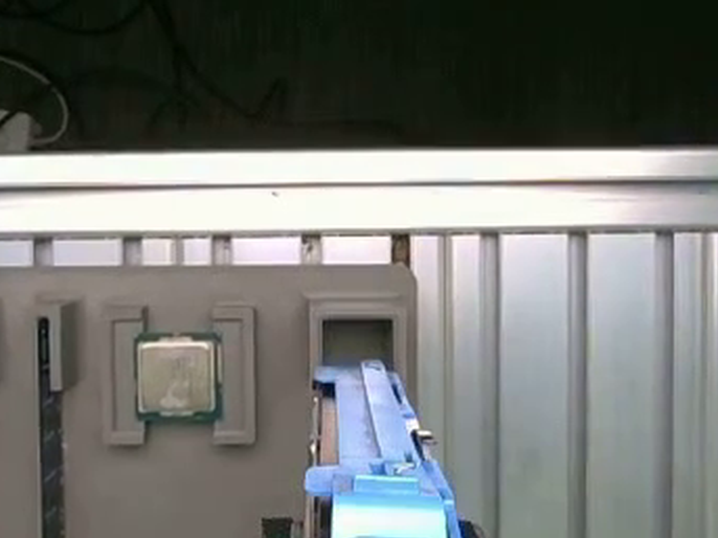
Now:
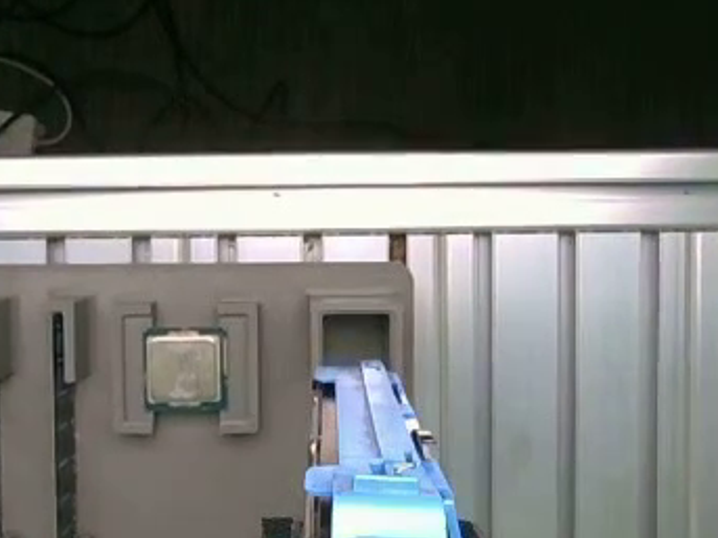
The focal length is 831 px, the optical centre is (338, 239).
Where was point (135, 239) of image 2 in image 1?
[125, 240]
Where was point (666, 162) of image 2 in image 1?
[677, 159]
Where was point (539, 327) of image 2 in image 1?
[548, 330]
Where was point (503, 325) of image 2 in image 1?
[511, 329]
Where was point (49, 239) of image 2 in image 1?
[36, 240]
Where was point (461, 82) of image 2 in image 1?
[463, 80]
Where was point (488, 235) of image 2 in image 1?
[495, 236]
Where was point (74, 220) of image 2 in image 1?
[64, 220]
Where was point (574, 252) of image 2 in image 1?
[585, 253]
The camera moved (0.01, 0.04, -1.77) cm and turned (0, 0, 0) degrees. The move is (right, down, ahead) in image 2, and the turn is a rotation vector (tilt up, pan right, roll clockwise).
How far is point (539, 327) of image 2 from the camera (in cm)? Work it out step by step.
Same point in image 1: (548, 330)
Lens distortion: small
With the camera's turn undone = (548, 330) rotated by (0, 0, 0) degrees = (548, 330)
Disparity in x = 548 - 539 = 9 px, too small to triangulate
Depth ≈ 39.3 cm
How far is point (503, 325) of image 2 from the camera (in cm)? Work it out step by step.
Same point in image 1: (511, 329)
Lens distortion: small
With the camera's turn undone = (511, 329) rotated by (0, 0, 0) degrees = (511, 329)
Disparity in x = 511 - 503 = 8 px, too small to triangulate
Depth ≈ 39.3 cm
